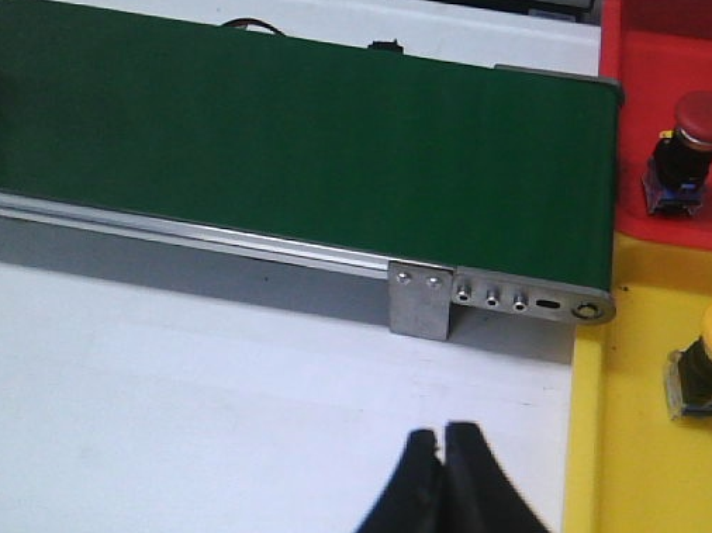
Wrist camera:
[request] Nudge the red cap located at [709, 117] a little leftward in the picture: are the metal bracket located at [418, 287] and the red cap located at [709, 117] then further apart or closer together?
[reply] closer together
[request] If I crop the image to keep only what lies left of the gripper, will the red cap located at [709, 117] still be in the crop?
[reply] no
